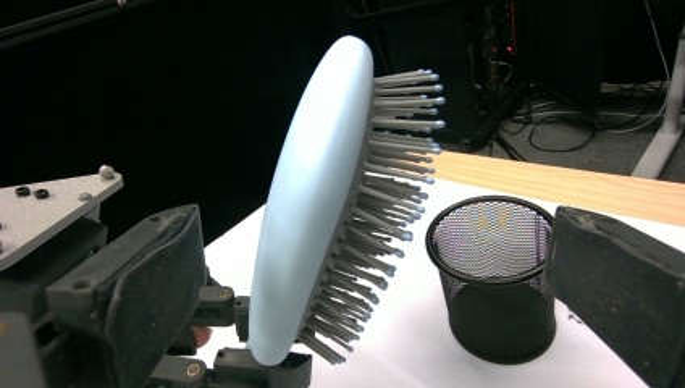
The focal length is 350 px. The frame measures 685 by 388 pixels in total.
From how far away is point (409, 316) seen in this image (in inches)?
12.92

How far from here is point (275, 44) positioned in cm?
129.1

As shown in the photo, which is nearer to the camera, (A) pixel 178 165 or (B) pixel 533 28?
(A) pixel 178 165

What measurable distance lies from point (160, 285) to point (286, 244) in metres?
0.038

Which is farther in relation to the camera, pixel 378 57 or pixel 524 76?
pixel 524 76

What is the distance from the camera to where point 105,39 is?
91.8 centimetres

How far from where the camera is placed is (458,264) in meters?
0.299

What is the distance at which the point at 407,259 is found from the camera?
0.389 meters

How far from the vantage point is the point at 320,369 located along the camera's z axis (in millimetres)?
313

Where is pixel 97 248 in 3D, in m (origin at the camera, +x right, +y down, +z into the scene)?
(-0.103, 0.023, 0.147)

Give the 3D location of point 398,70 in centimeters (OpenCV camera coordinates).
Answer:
(24.4, -53.3, 152.2)

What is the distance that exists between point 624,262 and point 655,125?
1873 millimetres

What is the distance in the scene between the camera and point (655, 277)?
62mm

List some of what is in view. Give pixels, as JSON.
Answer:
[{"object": "black mesh cup", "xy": [496, 274]}]

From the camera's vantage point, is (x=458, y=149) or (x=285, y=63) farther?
(x=458, y=149)

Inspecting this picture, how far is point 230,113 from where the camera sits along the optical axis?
48.71 inches

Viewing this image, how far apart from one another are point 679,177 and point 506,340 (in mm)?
1385

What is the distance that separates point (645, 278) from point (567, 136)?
5.893 ft
